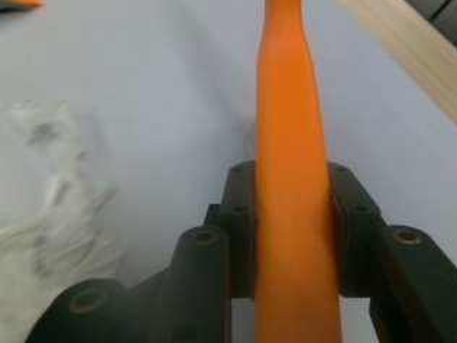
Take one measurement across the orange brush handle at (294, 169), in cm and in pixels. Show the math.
True size ≈ 2.0 cm
Edges: (257, 171), (326, 168)
Apparent size = √((326 - 257)² + (171 - 168)²) = 69 px
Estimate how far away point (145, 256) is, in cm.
13.8
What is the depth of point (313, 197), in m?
0.087
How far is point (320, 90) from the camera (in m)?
0.202
